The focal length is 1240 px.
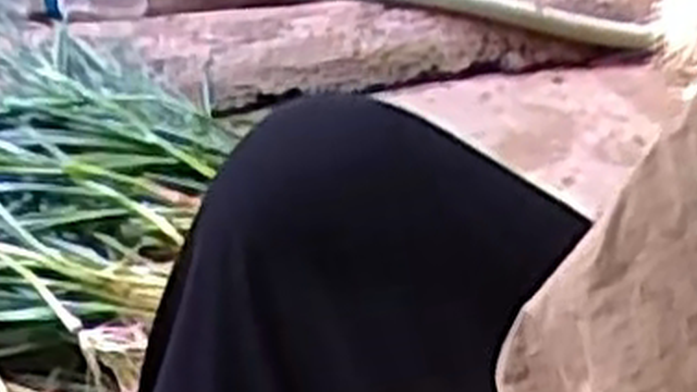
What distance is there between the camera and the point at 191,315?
1.769 feet

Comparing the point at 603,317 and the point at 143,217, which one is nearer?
the point at 603,317

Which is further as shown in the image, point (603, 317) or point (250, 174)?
point (250, 174)

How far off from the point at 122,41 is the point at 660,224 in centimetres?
116.2

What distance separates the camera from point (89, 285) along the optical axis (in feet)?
3.312

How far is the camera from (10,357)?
102.9cm

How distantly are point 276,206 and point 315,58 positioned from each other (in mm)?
949

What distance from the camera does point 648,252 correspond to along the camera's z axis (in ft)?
1.047

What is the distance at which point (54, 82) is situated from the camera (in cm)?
117.8

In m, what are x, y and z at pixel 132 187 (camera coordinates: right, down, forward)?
(-0.187, -0.007, 1.074)

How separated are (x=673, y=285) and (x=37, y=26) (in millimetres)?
1240

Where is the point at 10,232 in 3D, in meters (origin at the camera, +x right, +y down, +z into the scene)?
(-0.282, 0.030, 1.037)

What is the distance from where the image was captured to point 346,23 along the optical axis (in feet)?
4.876

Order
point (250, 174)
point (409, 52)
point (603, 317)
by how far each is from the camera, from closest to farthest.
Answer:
point (603, 317) < point (250, 174) < point (409, 52)

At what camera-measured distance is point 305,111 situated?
50.9 cm

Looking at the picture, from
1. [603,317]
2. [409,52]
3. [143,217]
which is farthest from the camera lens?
[409,52]

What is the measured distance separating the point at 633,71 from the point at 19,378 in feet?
2.744

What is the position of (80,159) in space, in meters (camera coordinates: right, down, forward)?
(-0.237, -0.032, 1.095)

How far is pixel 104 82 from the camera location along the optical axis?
1.331 meters

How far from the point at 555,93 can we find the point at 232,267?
3.285 feet

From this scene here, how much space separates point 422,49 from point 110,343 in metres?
0.633

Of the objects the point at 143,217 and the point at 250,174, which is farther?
the point at 143,217

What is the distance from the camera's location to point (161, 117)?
1.201 m
